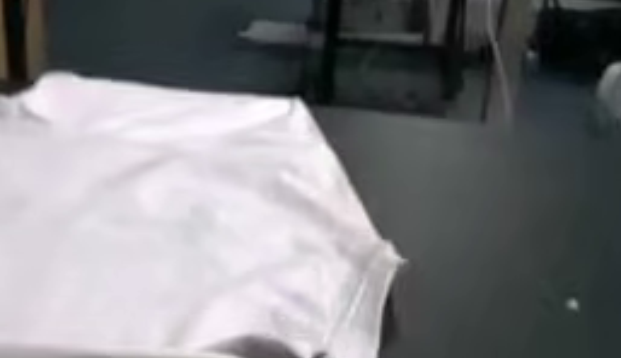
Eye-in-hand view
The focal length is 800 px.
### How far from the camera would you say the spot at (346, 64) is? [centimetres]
About 336.8 cm

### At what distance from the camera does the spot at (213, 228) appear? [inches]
About 15.3 in

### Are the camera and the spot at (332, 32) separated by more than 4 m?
Nope

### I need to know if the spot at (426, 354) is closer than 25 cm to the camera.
Nope

